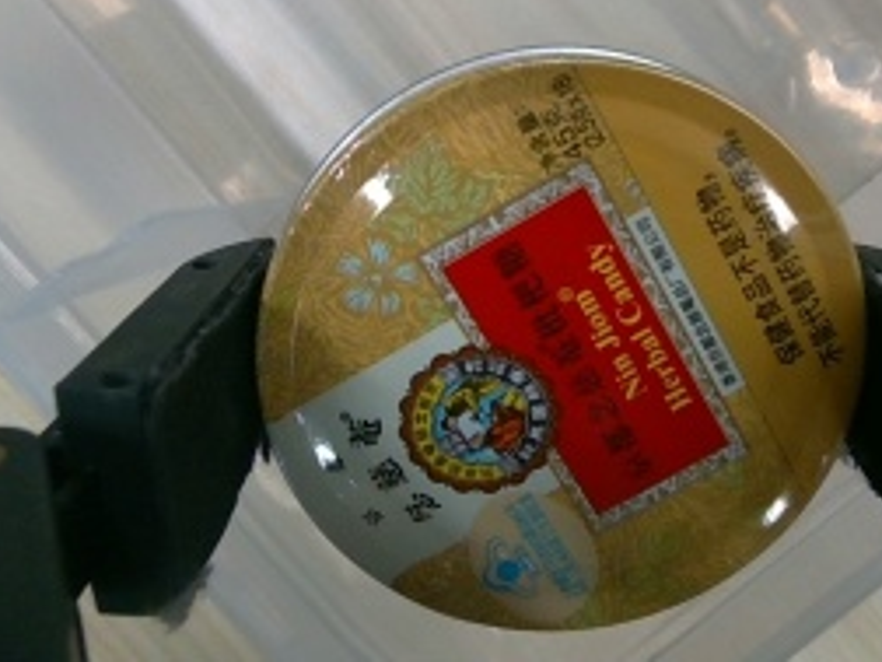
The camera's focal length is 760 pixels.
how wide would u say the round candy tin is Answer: Looks like 0.060 metres.
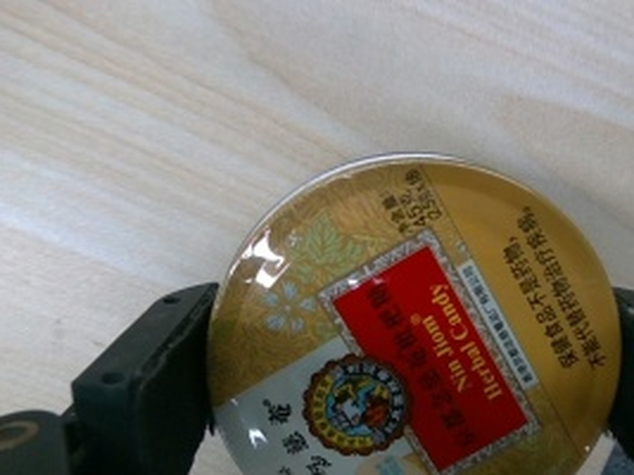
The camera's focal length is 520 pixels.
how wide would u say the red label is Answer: Looks like 0.013 metres.
